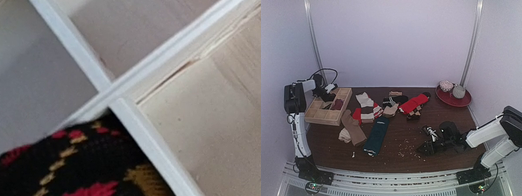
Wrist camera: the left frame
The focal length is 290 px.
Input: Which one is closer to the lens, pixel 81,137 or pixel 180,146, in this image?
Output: pixel 81,137
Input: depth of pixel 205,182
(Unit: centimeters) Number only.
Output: 12.6
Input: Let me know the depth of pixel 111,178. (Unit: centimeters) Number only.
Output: 6.8
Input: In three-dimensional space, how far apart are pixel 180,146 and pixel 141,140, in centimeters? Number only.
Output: 6.0
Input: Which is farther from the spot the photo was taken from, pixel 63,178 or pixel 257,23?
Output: pixel 257,23
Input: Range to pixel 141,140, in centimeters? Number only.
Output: 7.3
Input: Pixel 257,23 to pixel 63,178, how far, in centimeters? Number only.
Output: 10.9
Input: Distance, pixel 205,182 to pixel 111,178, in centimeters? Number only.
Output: 7.2
